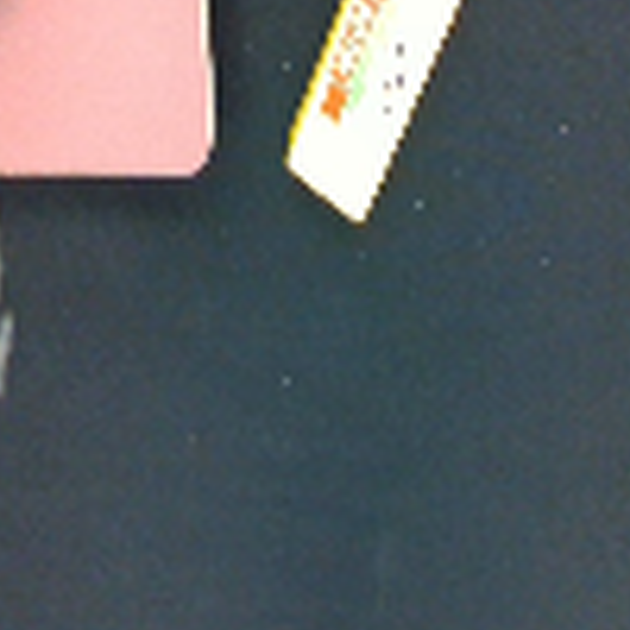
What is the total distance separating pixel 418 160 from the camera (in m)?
0.296

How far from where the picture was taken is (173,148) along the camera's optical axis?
25.8 centimetres

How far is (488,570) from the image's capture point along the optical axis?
1.151ft

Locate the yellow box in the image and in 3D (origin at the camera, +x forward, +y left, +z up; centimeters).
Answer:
(381,66), at (26.8, -2.3, 6.5)

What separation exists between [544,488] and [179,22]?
0.704ft

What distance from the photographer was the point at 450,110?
29.1 centimetres

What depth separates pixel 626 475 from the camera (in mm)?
339

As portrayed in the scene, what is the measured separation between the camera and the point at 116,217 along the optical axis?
0.297 metres

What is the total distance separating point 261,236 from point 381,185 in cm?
4.9

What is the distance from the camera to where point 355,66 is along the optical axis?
0.268 m

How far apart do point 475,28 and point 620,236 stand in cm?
8.7

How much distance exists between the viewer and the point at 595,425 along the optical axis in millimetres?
330

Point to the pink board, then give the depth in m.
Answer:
[78,53], 0.248 m

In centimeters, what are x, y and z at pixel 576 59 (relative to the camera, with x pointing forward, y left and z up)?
(28.5, -9.7, 7.1)

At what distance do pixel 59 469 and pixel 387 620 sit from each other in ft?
0.509

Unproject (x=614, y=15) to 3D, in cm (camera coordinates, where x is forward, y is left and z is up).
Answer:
(28.0, -10.9, 8.2)
